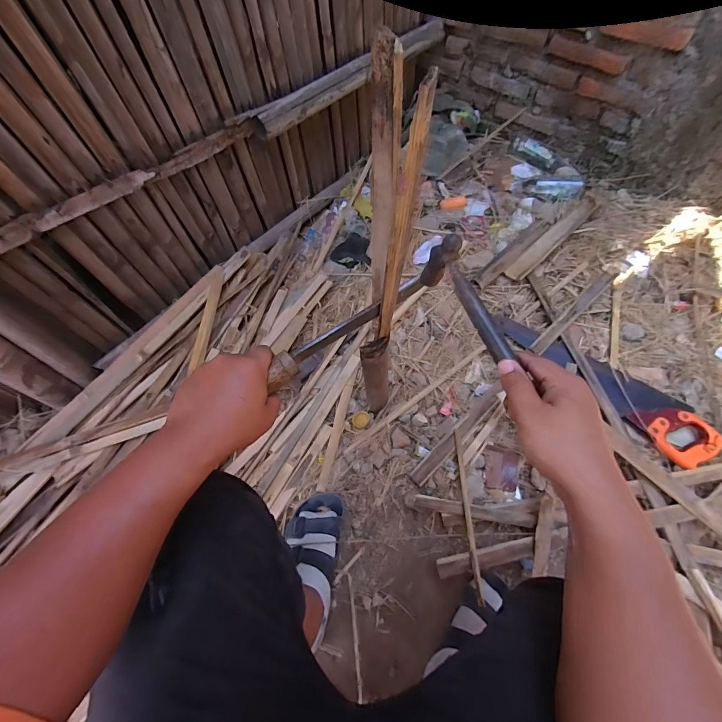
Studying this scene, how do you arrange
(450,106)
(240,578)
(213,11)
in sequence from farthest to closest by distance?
1. (450,106)
2. (213,11)
3. (240,578)

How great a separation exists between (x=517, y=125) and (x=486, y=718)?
1494 mm

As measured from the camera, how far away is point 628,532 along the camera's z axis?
0.259 m

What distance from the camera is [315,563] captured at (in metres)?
0.673

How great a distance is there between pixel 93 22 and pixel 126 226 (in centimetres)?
32.5

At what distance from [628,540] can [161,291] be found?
0.989 meters

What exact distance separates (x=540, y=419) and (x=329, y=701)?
0.379m

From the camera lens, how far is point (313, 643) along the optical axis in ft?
1.998

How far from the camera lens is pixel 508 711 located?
33.3cm

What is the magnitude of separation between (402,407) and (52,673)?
2.239ft

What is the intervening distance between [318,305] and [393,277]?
22.83 inches

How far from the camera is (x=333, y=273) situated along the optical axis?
1024mm

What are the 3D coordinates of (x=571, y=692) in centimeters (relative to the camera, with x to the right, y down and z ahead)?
(15.3, 24.1, 26.7)

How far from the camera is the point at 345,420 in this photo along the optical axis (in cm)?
83.8

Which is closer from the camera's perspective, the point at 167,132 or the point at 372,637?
the point at 372,637

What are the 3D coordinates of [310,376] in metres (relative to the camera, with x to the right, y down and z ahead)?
(-0.119, 0.036, 0.866)

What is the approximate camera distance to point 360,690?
2.066 feet

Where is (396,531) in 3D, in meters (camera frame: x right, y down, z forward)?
(0.073, 0.346, 0.741)

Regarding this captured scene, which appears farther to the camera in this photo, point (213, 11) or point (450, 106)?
point (450, 106)

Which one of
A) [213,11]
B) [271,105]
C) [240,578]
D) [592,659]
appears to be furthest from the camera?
[271,105]

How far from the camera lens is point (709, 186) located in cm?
103.4

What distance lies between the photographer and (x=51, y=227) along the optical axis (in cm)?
67.3

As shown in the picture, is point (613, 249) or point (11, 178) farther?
point (613, 249)
